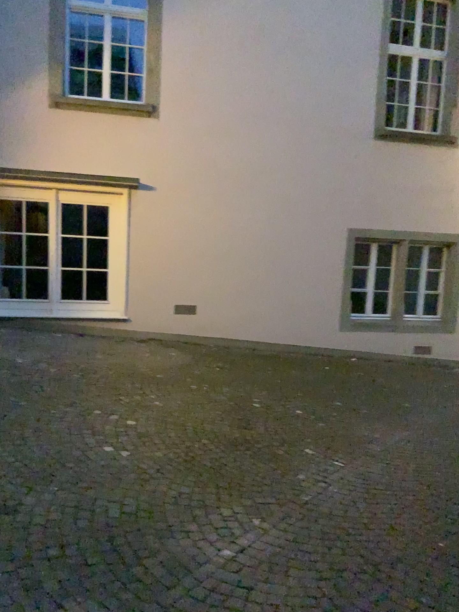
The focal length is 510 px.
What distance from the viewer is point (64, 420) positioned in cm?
390

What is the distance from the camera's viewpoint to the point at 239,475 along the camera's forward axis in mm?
3453

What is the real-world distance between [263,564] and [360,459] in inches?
67.6

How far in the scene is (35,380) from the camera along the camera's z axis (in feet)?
15.4

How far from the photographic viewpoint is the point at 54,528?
8.43ft

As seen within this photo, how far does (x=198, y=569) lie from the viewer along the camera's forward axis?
7.90 ft

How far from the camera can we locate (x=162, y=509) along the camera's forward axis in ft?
9.45

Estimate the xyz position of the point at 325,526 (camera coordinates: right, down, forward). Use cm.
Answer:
(55, 129, 289)

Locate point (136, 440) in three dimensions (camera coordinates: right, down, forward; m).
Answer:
(-0.68, 1.04, 3.75)

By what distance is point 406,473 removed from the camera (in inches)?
146

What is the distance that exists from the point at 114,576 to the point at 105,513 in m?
0.49

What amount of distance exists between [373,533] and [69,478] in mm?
1796

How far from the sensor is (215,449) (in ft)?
12.5

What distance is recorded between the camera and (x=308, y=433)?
4.47 meters

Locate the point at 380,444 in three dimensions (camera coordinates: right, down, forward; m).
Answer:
(1.29, 1.24, 4.32)
